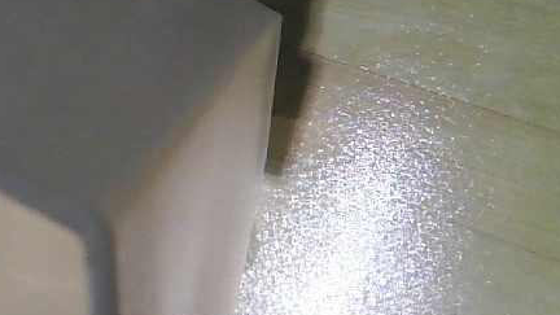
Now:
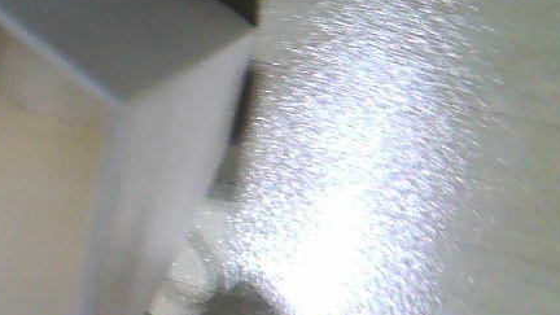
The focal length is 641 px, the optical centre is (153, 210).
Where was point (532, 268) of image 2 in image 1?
[535, 260]
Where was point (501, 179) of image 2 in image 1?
[513, 176]
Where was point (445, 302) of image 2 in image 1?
[456, 286]
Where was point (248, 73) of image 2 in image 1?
[303, 64]
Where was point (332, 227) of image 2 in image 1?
[362, 207]
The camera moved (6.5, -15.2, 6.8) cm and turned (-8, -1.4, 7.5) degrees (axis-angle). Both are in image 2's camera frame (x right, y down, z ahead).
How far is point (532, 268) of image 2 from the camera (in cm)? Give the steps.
Match in image 1: (535, 260)
Lens distortion: small
With the camera's turn undone = (535, 260) rotated by (8, 1.4, -7.5) degrees = (556, 118)
Disparity in y = 118 - 268 = -150 px
Pixels from centre = 118 - 210 = -92 px
Depth = (focal length * move down - pixels from centre * move ahead) / disparity = (641 * (-15.2) - (-92) * 6.8) / (-150) = (-9743.2 - (-625.6)) / (-150) = -9117.6 / (-150) = 60.8 cm
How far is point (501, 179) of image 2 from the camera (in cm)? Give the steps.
Match in image 1: (513, 176)
Lens distortion: small
With the camera's turn undone = (513, 176) rotated by (8, 1.4, -7.5) degrees = (529, 34)
Disparity in y = 34 - 179 = -145 px
Pixels from centre = 34 - 210 = -176 px
Depth = (focal length * move down - pixels from centre * move ahead) / disparity = (641 * (-15.2) - (-176) * 6.8) / (-145) = (-9743.2 - (-1196.8)) / (-145) = -8546.4 / (-145) = 58.9 cm
